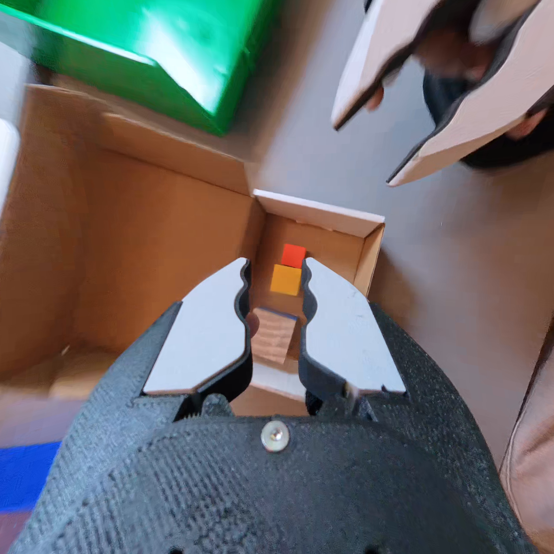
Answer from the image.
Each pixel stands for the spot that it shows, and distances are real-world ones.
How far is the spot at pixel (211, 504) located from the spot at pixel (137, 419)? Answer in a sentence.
distance from the spot at pixel (211, 504) to the spot at pixel (137, 419) is roughly 1.1 in
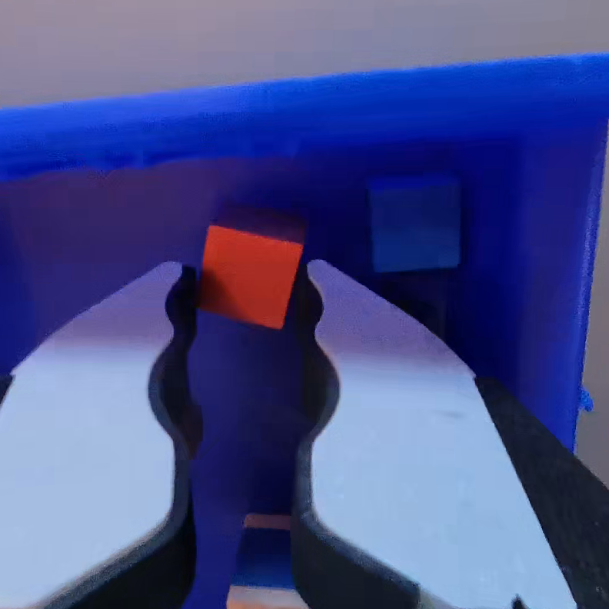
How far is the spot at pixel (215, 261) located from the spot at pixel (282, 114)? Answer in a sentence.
distance from the spot at pixel (215, 261) to the spot at pixel (282, 114) is roughly 2.6 in
